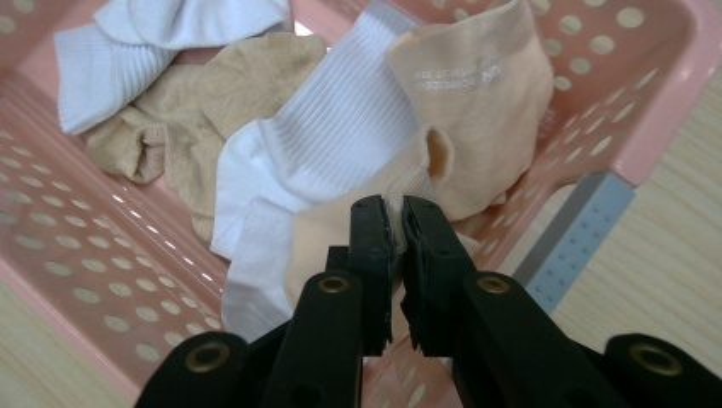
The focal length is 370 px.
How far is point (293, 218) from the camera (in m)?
0.174
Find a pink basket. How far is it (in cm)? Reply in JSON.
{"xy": [60, 281], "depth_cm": 12.5}
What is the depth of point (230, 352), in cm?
5.8
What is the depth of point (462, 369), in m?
0.071
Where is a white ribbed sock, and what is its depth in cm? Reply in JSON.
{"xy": [332, 128], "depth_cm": 18.4}
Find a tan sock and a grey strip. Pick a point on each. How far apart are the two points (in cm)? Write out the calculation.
Tan sock: at (213, 94), depth ≈ 18.8 cm
Grey strip: at (571, 238), depth ≈ 10.9 cm
Difference across the image ≈ 15.2 cm
Depth difference = 18.8 − 10.9 = 7.9 cm
Total distance = √(difference across the image² + depth difference²) = √(15.2² + 7.9²) = 17.1 cm
